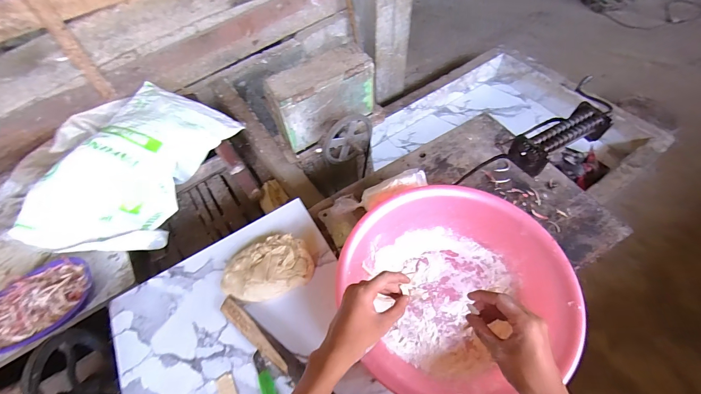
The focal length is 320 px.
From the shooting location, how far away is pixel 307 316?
69.8cm

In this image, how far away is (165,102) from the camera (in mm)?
1185

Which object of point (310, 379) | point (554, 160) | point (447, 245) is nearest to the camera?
point (310, 379)

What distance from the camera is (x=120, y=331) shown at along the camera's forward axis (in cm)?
68.0

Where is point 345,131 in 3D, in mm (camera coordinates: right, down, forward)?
(-18, -228, 1112)

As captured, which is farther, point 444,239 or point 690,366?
point 690,366

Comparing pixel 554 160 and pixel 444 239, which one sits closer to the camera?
pixel 444 239

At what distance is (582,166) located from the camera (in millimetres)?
1736

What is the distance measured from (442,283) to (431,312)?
0.067m

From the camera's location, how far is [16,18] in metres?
1.076

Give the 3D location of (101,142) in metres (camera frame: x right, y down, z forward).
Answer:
(-0.796, -0.175, 1.019)

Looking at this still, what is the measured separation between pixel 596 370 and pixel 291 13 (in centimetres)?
233.4

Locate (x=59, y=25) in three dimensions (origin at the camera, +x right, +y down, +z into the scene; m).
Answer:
(-1.033, -0.611, 1.134)

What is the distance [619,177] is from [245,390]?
1.905m

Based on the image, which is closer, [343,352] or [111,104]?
[343,352]

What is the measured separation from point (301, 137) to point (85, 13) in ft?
3.062

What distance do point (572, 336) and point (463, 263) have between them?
0.230 meters

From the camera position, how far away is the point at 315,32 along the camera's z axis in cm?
175.9

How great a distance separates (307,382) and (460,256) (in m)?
0.459

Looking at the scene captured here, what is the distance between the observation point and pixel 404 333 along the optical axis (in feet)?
2.086

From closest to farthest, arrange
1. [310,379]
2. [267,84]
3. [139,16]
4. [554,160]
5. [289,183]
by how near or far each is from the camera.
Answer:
[310,379] → [267,84] → [289,183] → [139,16] → [554,160]

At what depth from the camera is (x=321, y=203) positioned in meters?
0.832

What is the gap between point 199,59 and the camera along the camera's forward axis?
1.502 meters
